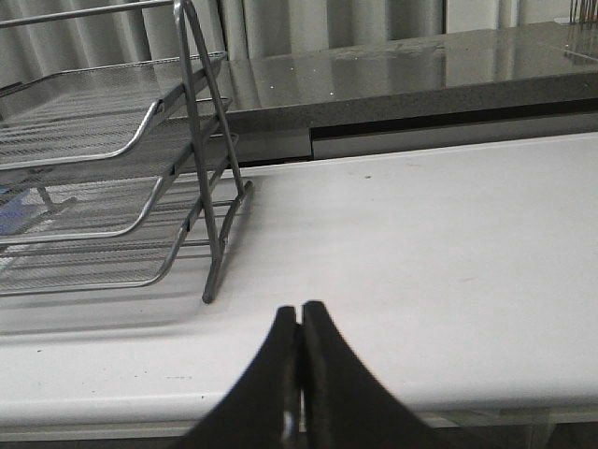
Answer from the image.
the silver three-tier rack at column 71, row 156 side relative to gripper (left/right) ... left
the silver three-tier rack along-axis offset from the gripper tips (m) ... 0.268
